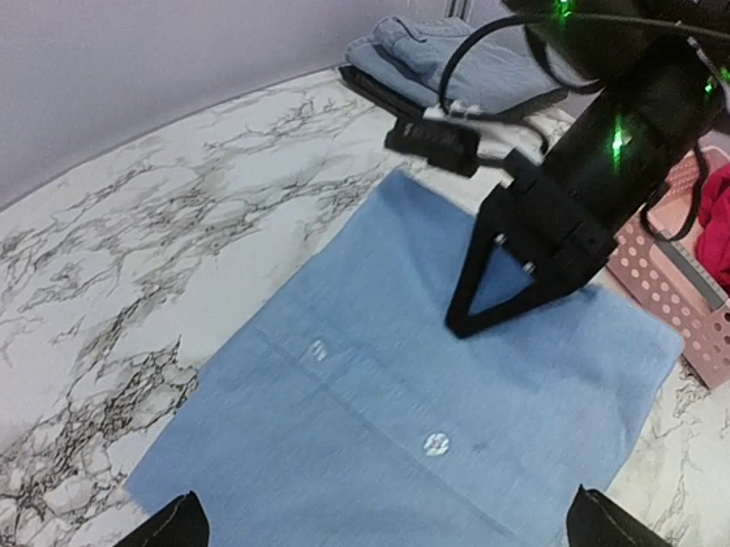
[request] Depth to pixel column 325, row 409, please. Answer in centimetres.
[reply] Around 26.3 cm
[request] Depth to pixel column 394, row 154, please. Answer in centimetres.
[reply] Around 45.6 cm
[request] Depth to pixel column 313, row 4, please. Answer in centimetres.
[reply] Around 51.9 cm
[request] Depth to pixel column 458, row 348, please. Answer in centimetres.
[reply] Around 26.8 cm
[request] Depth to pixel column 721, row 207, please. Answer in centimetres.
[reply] Around 40.1 cm
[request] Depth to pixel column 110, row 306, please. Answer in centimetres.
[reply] Around 31.1 cm
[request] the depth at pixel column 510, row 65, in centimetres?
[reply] Around 51.4 cm
